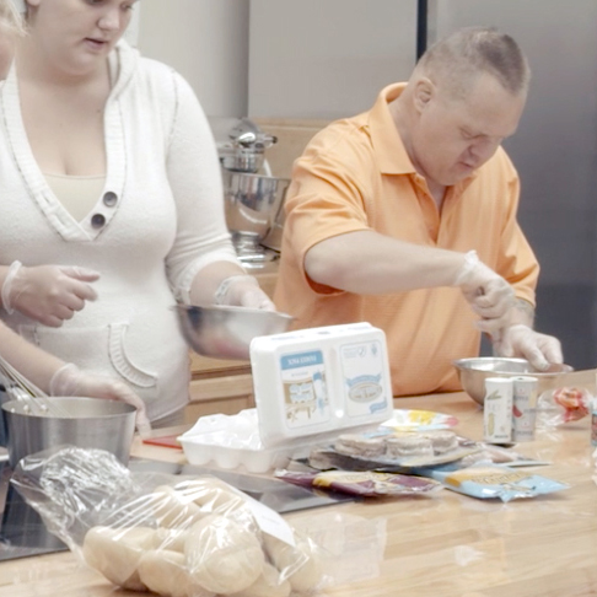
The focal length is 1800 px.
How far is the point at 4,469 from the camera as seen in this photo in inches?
83.6

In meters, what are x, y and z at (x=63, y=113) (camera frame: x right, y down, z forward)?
(-0.33, -0.26, 2.56)

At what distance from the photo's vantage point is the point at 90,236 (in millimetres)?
2498

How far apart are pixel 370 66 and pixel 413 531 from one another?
243cm

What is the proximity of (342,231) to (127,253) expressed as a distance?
364mm

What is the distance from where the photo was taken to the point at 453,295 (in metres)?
2.88

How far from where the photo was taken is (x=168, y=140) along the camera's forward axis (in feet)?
8.66

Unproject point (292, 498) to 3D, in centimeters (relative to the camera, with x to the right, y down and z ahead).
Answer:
(-1, 22, 204)

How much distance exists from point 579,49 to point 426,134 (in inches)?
64.4

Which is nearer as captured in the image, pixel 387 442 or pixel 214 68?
pixel 387 442

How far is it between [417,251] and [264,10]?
195 centimetres

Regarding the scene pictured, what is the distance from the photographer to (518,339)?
8.68ft

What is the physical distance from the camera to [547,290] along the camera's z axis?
14.4ft

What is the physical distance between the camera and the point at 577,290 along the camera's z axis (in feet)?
14.6

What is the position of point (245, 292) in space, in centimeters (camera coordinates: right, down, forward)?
(-8, -1, 258)

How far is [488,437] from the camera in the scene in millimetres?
2399

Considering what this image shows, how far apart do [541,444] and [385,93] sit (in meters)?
0.77

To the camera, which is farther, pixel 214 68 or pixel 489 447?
pixel 214 68

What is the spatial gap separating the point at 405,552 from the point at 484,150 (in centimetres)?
111

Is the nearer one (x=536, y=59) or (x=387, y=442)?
(x=387, y=442)

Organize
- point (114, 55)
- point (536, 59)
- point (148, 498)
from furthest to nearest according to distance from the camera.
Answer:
point (536, 59), point (114, 55), point (148, 498)

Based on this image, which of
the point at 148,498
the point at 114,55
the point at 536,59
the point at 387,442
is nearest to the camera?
the point at 148,498

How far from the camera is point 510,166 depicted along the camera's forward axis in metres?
3.04
